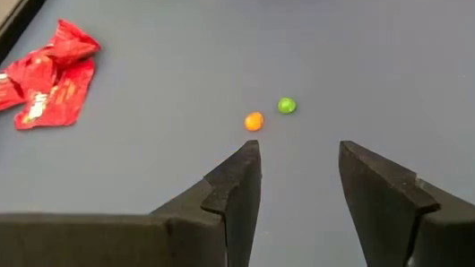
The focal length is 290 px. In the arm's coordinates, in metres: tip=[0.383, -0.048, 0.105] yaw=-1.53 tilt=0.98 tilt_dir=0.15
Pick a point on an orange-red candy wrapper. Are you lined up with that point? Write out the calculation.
Orange-red candy wrapper: pixel (53, 108)
Spot straight below the gripper: (316, 228)
Offset right in the picture ≈ -0.261 m
Offset up in the picture ≈ 0.127 m
Picture right, in the arm's axes = (cos(yaw), sin(yaw)) = (cos(-1.53), sin(-1.53)) = (0.041, -0.999)
Picture up, in the arm's axes = (-sin(yaw), cos(yaw)) = (0.999, 0.041)
Move = offset right × picture right + offset up × picture up = -0.261 × (0.041, -0.999) + 0.127 × (0.999, 0.041) = (0.116, 0.266) m
Goal = tip + move = (0.383, -0.048) + (0.116, 0.266) = (0.499, 0.218) m
Distance to move = √(0.116² + 0.266²) = 0.290 m
Lined up (within 0.02 m)? 0.290 ≥ 0.02, so no
